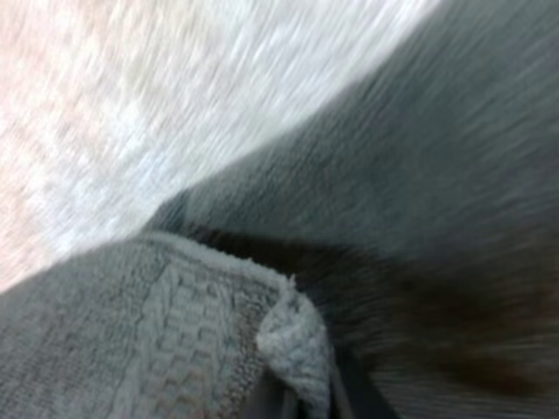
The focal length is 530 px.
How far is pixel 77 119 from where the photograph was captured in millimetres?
243

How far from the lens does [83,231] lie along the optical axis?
0.247 metres

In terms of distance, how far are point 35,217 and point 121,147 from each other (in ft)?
0.208

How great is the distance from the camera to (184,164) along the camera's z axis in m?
0.221

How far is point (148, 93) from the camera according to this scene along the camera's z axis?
0.741ft

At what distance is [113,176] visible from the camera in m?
0.237

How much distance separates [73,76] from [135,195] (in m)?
0.064

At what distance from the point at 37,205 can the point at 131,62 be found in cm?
8.6

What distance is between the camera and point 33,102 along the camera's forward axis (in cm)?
25.5

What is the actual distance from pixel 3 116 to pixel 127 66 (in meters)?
0.081

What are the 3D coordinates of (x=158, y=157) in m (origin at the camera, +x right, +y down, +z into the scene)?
(-0.054, -0.026, 0.226)

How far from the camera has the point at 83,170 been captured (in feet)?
0.800

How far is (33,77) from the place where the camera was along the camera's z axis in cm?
25.4

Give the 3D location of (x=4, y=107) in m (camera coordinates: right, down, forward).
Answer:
(-0.138, -0.054, 0.263)

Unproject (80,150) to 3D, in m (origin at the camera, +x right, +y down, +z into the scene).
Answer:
(-0.093, -0.031, 0.244)

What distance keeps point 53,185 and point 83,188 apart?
0.73 inches

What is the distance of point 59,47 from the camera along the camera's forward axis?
24.5 cm

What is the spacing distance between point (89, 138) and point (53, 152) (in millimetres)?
23
